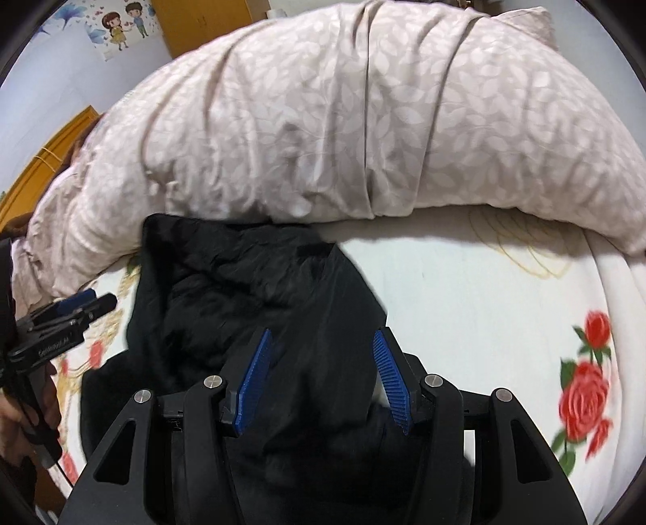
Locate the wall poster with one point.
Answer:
(117,28)

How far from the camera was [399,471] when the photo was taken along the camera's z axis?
0.135 metres

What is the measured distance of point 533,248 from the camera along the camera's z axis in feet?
0.757

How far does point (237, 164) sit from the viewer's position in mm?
261

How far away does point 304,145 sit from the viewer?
0.751ft

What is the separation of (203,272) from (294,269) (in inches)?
4.98

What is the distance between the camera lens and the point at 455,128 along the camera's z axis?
174mm

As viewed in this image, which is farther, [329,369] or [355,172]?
[355,172]

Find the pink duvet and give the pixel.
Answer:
(323,133)

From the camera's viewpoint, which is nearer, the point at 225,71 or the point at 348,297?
the point at 348,297

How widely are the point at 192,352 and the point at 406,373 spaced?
0.663 feet

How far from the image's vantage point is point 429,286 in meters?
0.253

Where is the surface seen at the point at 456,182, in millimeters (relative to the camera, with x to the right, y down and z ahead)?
(136, -89, 211)

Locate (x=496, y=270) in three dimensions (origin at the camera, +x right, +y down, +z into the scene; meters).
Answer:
(0.205, 0.000, 0.237)

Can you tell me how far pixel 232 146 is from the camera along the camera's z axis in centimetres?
25.3

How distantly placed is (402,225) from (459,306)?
4.92 inches

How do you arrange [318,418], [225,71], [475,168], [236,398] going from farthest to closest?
[225,71] → [475,168] → [318,418] → [236,398]

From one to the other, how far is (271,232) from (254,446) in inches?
9.09

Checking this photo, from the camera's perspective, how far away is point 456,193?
223 mm
